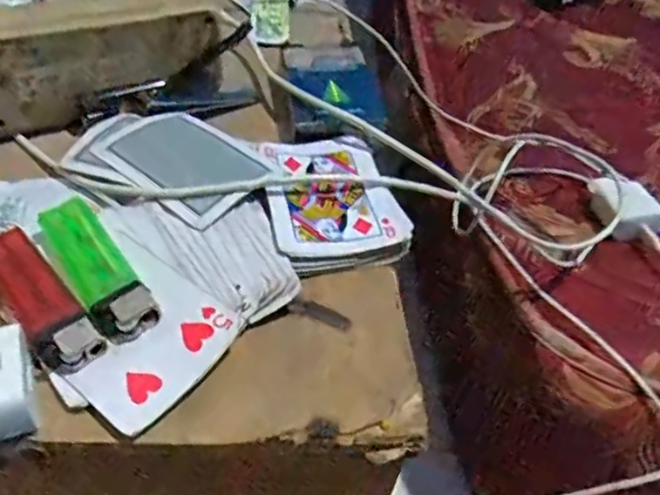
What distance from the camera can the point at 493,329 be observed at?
1.461 ft

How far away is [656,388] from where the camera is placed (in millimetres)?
419

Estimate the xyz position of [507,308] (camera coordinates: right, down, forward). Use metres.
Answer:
(0.129, 0.045, 0.453)

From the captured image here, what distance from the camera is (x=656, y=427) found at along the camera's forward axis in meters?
0.408

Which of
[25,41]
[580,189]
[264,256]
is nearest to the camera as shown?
[264,256]

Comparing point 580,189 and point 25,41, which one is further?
point 580,189

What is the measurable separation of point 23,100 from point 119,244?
0.388ft

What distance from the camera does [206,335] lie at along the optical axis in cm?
25.1

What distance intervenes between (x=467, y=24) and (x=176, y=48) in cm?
59.0

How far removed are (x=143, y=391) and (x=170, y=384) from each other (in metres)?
0.010

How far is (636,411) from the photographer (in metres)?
0.409

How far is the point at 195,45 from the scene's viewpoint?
369 millimetres

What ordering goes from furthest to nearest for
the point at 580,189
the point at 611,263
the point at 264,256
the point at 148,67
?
the point at 580,189 → the point at 611,263 → the point at 148,67 → the point at 264,256

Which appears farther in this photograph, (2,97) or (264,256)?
(2,97)

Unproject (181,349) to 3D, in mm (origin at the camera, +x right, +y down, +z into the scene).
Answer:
(-59, 41, 249)

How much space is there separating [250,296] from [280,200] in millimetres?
66

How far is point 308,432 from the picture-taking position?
9.34 inches

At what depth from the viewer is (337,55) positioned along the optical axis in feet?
1.340

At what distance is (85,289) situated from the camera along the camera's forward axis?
0.260 meters

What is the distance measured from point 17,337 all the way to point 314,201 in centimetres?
14.9

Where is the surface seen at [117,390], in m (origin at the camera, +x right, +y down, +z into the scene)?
(-0.081, 0.055, 0.237)

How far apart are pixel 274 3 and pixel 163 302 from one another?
1.016 feet

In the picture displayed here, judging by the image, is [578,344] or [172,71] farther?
[578,344]
